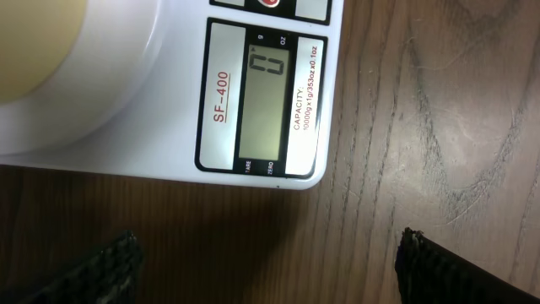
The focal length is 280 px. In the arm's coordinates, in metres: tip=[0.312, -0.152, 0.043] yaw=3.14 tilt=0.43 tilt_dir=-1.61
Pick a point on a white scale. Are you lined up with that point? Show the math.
White scale: pixel (222, 122)
Spot straight below the gripper: (268, 212)
Error right in the image ≈ -0.022 m
Error up in the image ≈ 0.046 m
Image right, in the arm's axes = (cos(yaw), sin(yaw)) = (cos(3.14), sin(3.14)) = (-1.000, 0.002)
Image up, in the arm's axes = (-sin(yaw), cos(yaw)) = (-0.002, -1.000)
Move = error right × image right + error up × image up = -0.022 × (-1.000, 0.002) + 0.046 × (-0.002, -1.000) = (0.022, -0.046) m
Goal = tip + move = (0.312, -0.152) + (0.022, -0.046) = (0.334, -0.198) m
Distance to move = √(0.022² + (-0.046)²) = 0.051 m
Lined up (within 0.02 m)? 0.051 ≥ 0.02, so no
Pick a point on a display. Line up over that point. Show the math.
Display: pixel (267, 74)
Spot straight below the gripper: (268, 212)
Error right in the image ≈ -0.002 m
Error up in the image ≈ 0.069 m
Image right, in the arm's axes = (cos(yaw), sin(yaw)) = (cos(3.14), sin(3.14)) = (-1.000, 0.002)
Image up, in the arm's axes = (-sin(yaw), cos(yaw)) = (-0.002, -1.000)
Move = error right × image right + error up × image up = -0.002 × (-1.000, 0.002) + 0.069 × (-0.002, -1.000) = (0.002, -0.069) m
Goal = tip + move = (0.312, -0.152) + (0.002, -0.069) = (0.314, -0.221) m
Distance to move = √(0.002² + (-0.069)²) = 0.069 m
Lined up before the move (within 0.02 m)? 0.069 ≥ 0.02, so no
